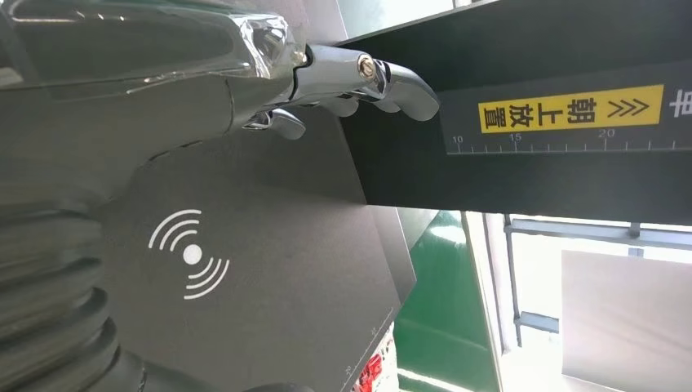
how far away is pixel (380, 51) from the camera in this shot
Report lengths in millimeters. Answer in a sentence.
Looking through the camera, pixel (380, 51) is about 225 millimeters away.

